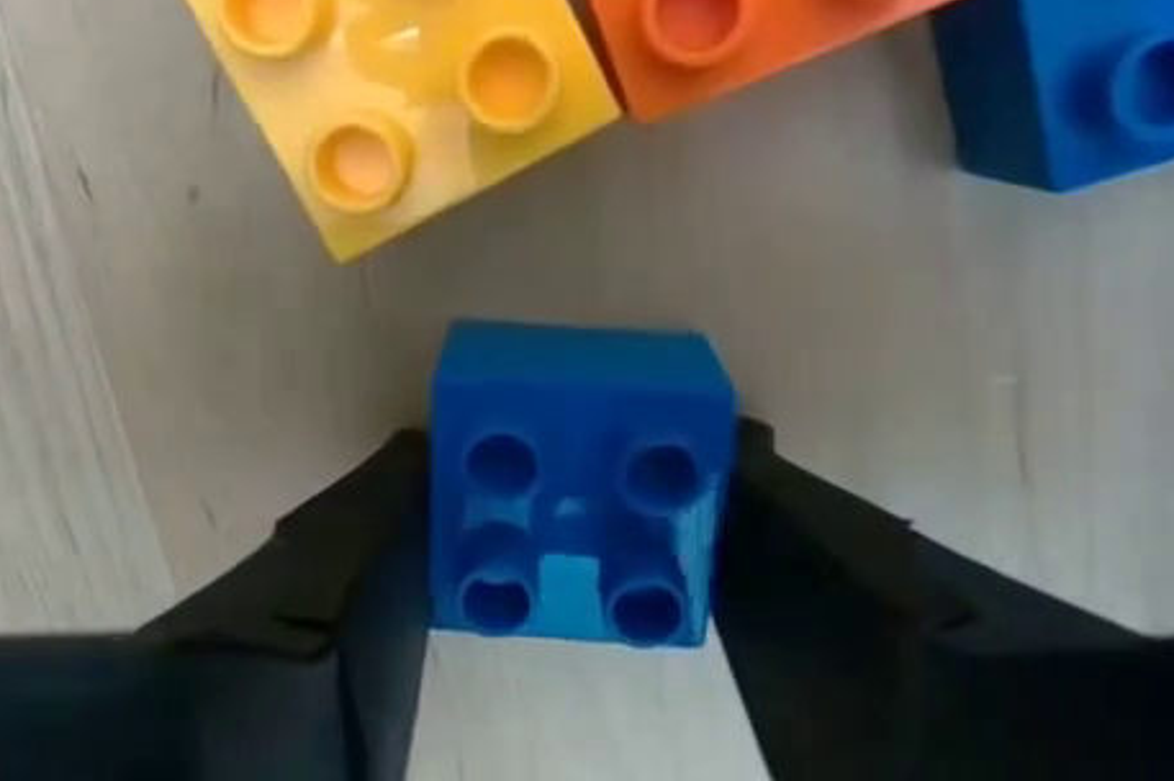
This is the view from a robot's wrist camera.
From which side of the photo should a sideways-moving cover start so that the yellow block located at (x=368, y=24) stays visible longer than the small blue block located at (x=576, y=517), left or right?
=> right
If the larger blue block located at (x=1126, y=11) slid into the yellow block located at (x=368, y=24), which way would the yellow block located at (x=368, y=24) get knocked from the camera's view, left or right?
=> left
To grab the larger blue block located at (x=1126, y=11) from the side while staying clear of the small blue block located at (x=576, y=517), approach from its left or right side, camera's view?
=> right
